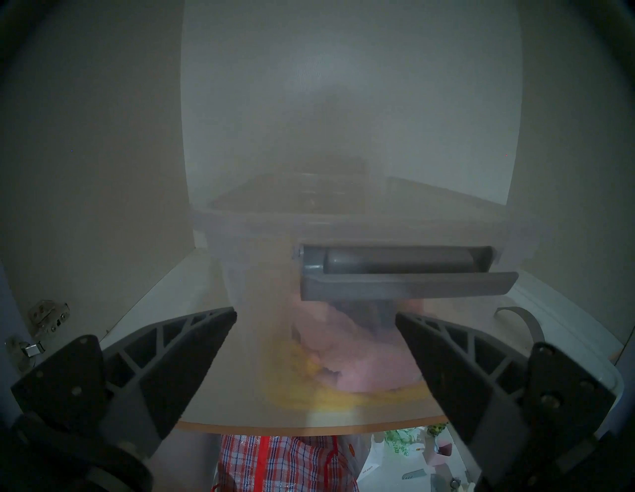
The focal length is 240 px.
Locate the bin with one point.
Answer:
(261,246)

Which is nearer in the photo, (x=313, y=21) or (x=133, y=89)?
(x=133, y=89)

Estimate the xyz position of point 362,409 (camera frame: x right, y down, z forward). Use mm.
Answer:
(49, 177, 243)

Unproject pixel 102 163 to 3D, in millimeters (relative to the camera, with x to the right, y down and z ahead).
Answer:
(-343, -131, 329)

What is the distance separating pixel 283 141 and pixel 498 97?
0.64 meters

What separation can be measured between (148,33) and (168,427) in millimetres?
648

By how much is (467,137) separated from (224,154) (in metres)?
0.68

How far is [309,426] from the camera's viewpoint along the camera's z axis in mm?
224

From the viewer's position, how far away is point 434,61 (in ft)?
1.82

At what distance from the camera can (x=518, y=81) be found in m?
0.57

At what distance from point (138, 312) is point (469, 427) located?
0.50 m

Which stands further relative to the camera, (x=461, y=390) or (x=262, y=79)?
(x=262, y=79)

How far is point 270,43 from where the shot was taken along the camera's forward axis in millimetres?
524

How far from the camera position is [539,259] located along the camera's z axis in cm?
57.7

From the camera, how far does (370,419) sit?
231 mm

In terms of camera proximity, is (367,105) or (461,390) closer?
(461,390)

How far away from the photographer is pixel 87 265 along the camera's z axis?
1.015 ft

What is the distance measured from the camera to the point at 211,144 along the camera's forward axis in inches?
23.66
